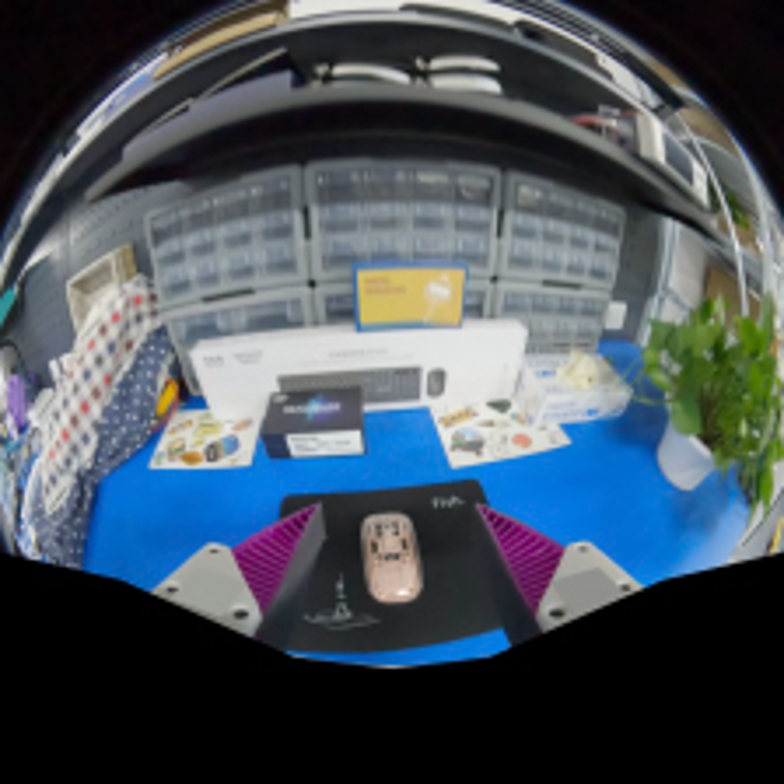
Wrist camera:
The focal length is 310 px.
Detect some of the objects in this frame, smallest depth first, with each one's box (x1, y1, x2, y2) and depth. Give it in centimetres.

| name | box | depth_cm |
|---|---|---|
| black mouse pad | [280, 480, 504, 651] | 24.5 |
| pink computer mouse | [360, 511, 424, 606] | 27.1 |
| clear plastic drawer cabinet | [147, 168, 308, 308] | 37.6 |
| clear plastic drawer cabinet | [304, 161, 500, 280] | 38.7 |
| yellow box | [354, 262, 469, 329] | 39.6 |
| black box | [262, 388, 364, 458] | 41.4 |
| clear plastic drawer cabinet | [497, 175, 623, 290] | 41.6 |
| white tissue box | [514, 354, 634, 427] | 43.7 |
| sticker sheet | [150, 410, 259, 469] | 44.7 |
| clear plastic drawer cabinet | [161, 287, 315, 396] | 45.3 |
| clear plastic drawer cabinet | [315, 280, 494, 326] | 45.9 |
| sticker sheet | [430, 399, 570, 469] | 46.4 |
| white keyboard box | [192, 318, 528, 416] | 46.4 |
| clear plastic drawer cabinet | [494, 284, 609, 354] | 52.3 |

